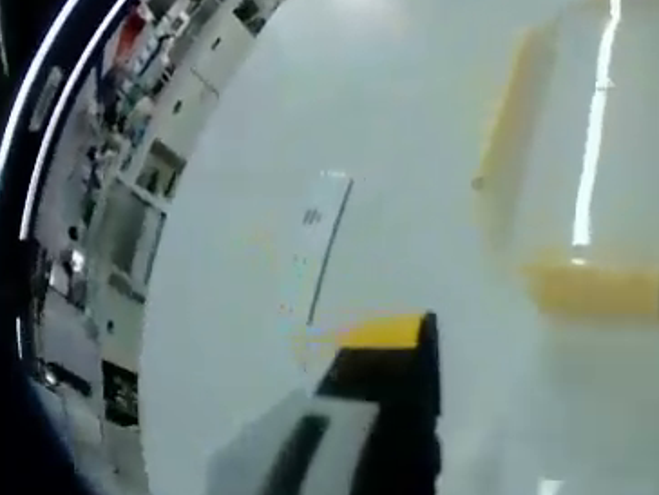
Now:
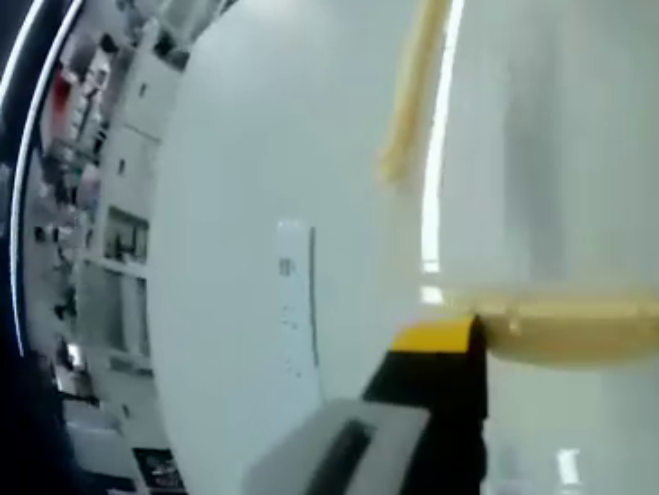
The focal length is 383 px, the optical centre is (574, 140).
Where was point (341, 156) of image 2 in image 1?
[397, 121]
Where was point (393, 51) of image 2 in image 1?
[471, 34]
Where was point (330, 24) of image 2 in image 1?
[414, 4]
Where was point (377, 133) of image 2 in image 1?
[438, 104]
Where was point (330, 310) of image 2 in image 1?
[342, 265]
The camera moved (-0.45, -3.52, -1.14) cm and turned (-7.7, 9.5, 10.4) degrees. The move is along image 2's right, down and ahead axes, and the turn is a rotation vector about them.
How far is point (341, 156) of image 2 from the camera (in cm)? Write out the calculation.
Match in image 1: (397, 121)
Lens distortion: too large to triangulate
Depth by eye ≈ 27.1 cm
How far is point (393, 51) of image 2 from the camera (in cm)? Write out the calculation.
Match in image 1: (471, 34)
Lens distortion: too large to triangulate
Depth by eye ≈ 29.8 cm
